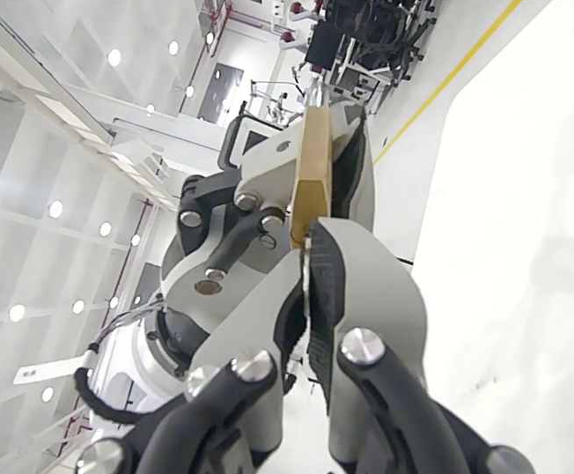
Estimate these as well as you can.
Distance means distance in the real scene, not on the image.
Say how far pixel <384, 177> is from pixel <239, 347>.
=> 13.5 feet.
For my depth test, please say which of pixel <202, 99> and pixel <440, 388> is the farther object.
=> Pixel <202, 99>.
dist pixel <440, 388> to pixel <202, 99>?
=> 23.9 feet.
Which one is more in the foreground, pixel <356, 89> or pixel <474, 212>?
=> Pixel <474, 212>.
